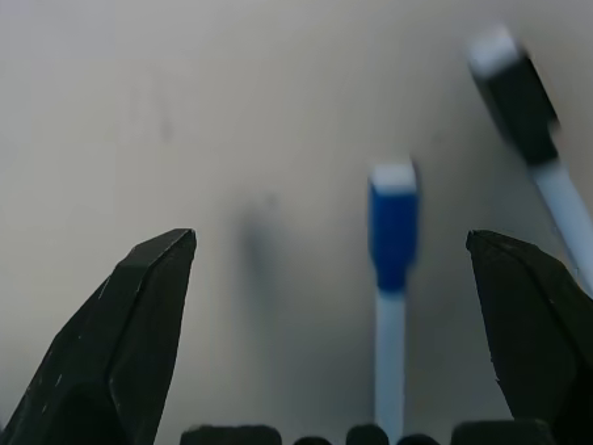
Operator: Can you tell how far the blue-capped pen at (394, 240) is from the camera (inches)? A rough figure will do.
Robot: 6
Operator: Has point (85, 113) got more than 7.7 in of space between it and the camera? (yes/no)
Robot: No.
Operator: Looking at this photo, what's the depth of the black-capped pen at (514, 100) (inches)? A rough figure will do.
Robot: 6
